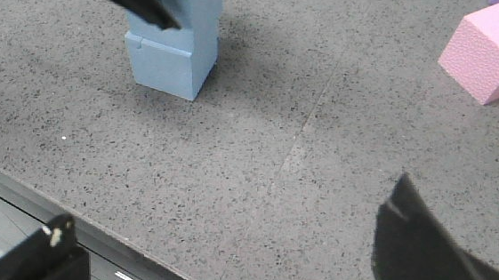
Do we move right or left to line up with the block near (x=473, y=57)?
right
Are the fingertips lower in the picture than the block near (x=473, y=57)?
yes
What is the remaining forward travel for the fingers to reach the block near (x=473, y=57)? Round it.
29 centimeters
